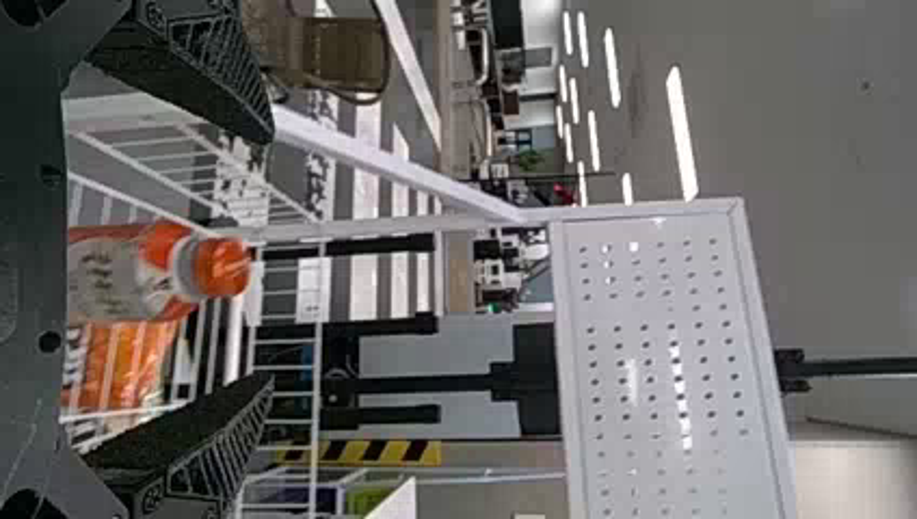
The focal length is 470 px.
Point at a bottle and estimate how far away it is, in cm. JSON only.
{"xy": [143, 269], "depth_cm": 27.2}
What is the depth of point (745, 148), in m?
3.125
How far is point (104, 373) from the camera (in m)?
0.461
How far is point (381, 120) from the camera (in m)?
4.342
